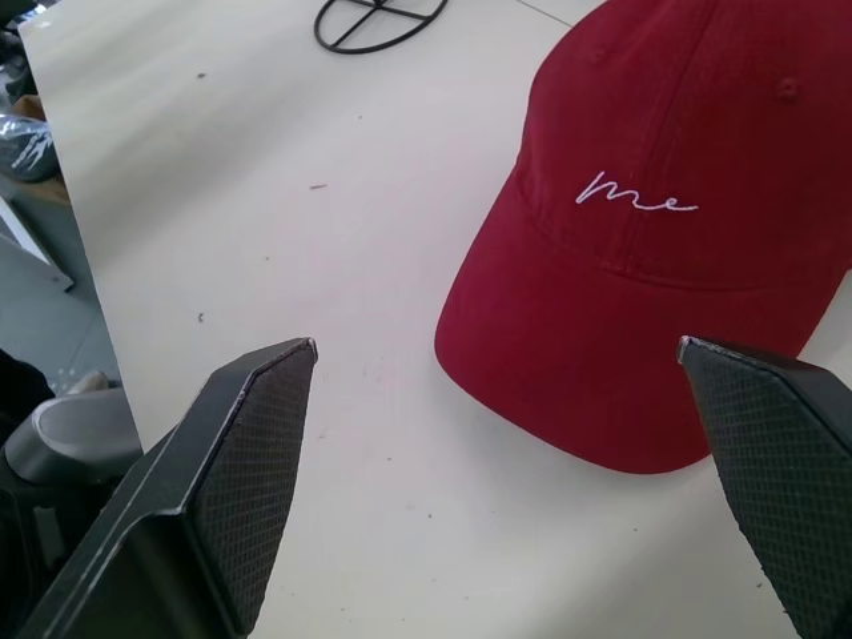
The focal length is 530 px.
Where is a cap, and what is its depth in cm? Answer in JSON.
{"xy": [664, 252], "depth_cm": 18.4}
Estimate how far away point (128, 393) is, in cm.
31.0
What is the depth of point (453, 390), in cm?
25.0
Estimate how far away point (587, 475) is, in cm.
20.9
